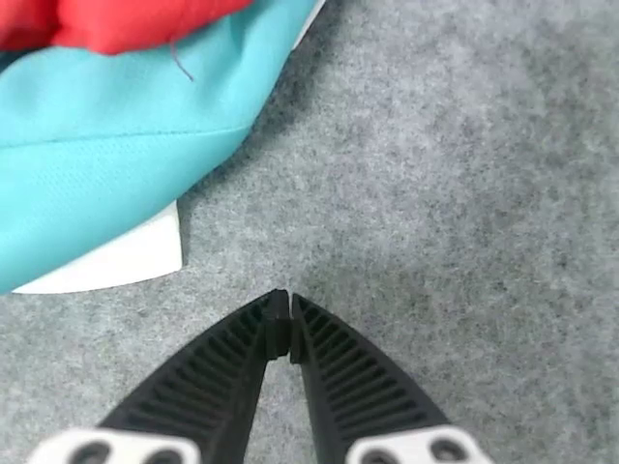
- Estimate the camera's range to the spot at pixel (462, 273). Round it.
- 13 cm
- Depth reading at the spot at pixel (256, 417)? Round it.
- 13 cm
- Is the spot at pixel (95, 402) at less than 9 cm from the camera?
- no
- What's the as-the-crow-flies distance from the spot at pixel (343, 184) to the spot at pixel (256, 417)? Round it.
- 8 cm
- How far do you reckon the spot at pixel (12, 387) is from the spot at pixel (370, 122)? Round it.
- 14 cm
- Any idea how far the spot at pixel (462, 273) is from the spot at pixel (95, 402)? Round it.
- 12 cm
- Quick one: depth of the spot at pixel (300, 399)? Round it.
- 13 cm
